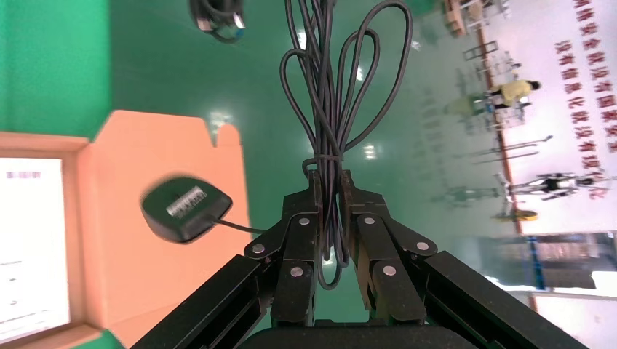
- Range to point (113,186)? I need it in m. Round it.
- 0.40 meters
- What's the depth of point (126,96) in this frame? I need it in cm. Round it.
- 48 centimeters
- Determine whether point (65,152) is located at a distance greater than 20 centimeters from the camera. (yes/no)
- yes
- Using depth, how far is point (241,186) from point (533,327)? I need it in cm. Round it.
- 50 centimeters
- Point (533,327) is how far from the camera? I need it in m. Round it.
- 0.07 meters
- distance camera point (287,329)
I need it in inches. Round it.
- 3 inches
